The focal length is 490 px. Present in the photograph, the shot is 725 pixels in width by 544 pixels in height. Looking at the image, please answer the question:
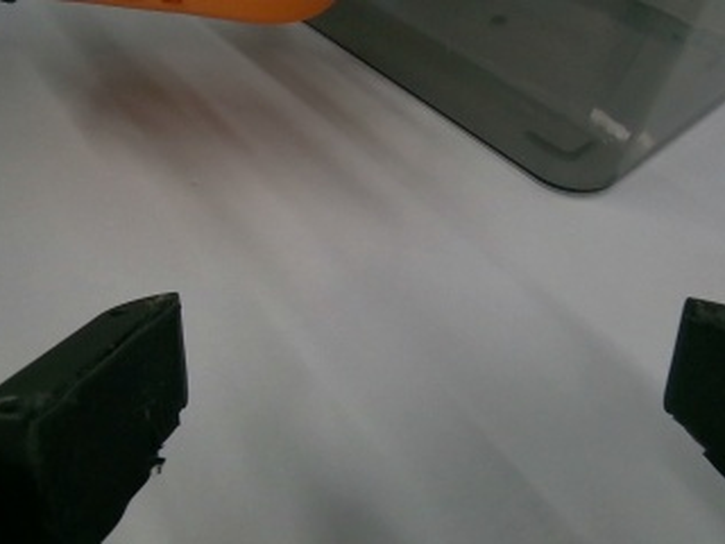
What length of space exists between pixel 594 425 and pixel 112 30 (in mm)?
294

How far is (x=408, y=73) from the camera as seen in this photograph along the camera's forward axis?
0.768 feet

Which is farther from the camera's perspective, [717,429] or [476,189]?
[476,189]

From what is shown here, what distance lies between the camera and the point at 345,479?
4.99 inches

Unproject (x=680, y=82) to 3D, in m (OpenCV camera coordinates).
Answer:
(0.109, -0.065, 0.164)

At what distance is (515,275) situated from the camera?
0.164 meters

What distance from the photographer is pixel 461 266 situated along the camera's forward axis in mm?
167

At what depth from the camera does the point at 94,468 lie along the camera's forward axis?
6.0cm

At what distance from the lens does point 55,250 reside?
0.175m

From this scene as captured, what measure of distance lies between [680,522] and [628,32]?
0.240 m

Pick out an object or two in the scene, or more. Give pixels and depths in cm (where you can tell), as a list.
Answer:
- orange case (225,12)
- grey box (578,103): 21.8 cm

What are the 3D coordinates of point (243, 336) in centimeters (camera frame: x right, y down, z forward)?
(-3.6, 2.0, 15.2)

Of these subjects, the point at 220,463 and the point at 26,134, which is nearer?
the point at 220,463

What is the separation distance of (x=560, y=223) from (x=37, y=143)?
0.216m

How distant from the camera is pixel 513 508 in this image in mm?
121

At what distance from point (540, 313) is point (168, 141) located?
16.3 cm

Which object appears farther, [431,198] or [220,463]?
[431,198]

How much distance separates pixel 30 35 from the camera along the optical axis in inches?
10.48
